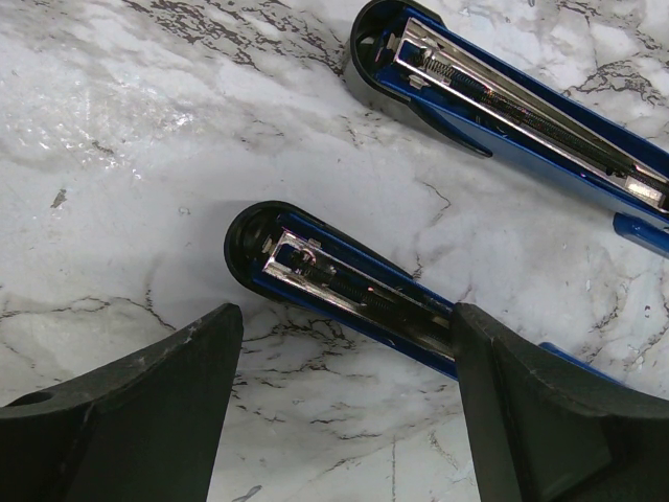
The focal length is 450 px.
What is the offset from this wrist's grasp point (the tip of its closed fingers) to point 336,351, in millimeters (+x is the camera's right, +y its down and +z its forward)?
(-4, 17, 21)

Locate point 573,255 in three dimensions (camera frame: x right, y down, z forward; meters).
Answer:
(0.103, 0.002, 0.187)

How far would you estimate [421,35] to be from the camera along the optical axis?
129 mm

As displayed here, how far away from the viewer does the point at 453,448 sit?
190 millimetres

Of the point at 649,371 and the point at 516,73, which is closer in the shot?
the point at 516,73

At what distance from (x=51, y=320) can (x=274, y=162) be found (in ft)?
0.278

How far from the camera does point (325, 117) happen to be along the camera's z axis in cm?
15.3

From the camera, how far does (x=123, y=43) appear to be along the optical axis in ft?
0.448

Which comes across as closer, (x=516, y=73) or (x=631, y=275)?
(x=516, y=73)

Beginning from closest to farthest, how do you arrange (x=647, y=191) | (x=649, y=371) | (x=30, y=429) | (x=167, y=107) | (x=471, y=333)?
(x=30, y=429)
(x=471, y=333)
(x=167, y=107)
(x=647, y=191)
(x=649, y=371)

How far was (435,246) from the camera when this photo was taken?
17.1 cm

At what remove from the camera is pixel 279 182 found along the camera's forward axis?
0.504ft

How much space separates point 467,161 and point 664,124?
9.7 cm

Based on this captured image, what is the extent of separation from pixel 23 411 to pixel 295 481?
0.132 metres

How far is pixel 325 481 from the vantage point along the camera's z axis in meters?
0.178

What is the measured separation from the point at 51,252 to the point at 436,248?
12.7 cm

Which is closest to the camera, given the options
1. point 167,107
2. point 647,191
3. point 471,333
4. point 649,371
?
point 471,333

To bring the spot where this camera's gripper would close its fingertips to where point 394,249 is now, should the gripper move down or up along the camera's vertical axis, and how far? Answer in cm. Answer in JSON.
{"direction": "up", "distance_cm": 2.1}

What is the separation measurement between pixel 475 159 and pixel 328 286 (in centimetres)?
7.8

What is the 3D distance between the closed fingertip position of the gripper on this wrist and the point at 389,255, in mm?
31

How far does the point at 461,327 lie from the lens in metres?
0.132

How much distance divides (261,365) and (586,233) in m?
0.144

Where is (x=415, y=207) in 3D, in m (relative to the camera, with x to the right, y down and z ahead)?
(0.030, -0.016, 0.166)

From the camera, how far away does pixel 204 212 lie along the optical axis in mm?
150

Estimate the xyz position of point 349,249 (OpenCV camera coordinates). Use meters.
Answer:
(0.005, 0.000, 0.139)

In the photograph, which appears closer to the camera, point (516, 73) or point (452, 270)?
point (516, 73)

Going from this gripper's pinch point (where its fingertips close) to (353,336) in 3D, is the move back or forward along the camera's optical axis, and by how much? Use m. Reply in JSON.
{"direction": "forward", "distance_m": 0.021}
